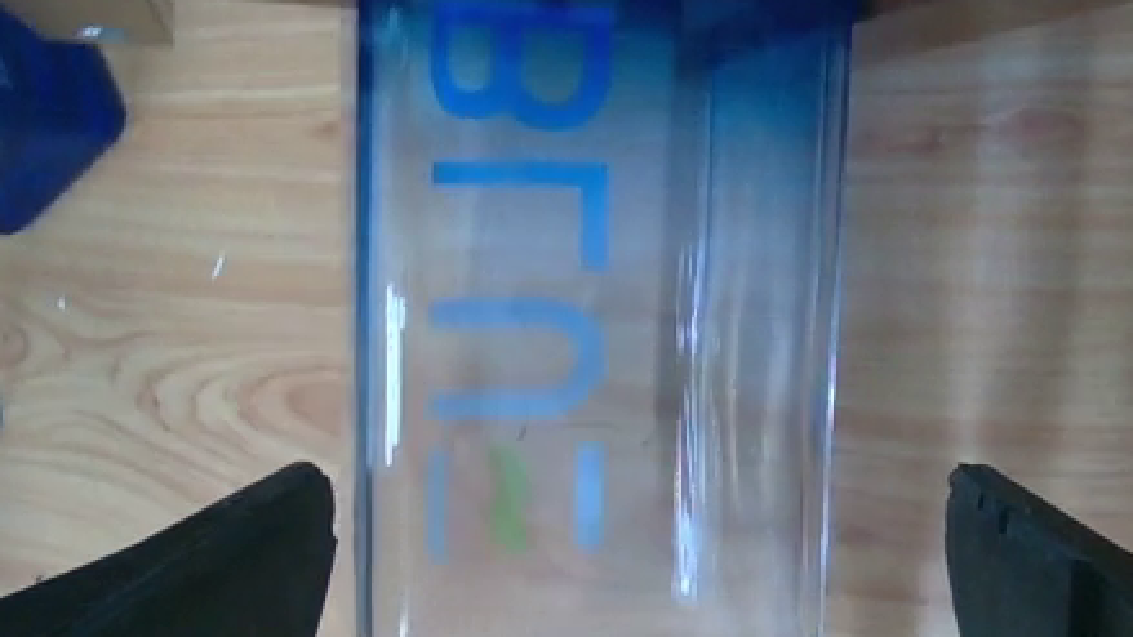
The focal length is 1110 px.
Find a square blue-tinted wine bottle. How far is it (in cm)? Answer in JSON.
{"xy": [594, 385], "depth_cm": 13.0}
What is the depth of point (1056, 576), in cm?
10.7
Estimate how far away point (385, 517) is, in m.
0.130
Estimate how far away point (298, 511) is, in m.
0.135
